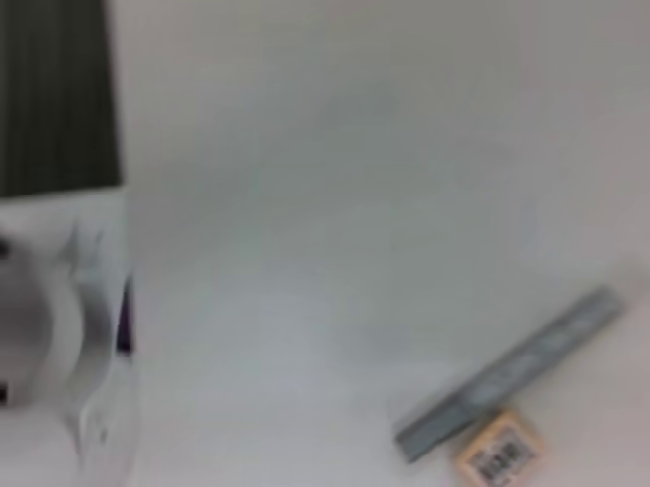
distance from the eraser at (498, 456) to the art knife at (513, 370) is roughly 3.5 centimeters
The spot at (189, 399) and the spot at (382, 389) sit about 8.2 centimeters from each other.
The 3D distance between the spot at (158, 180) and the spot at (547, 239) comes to 18.0 centimeters.
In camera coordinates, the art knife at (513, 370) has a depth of 25.8 centimeters.
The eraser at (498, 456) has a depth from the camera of 25.0 centimeters.
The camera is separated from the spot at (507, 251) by 27.3 centimeters.
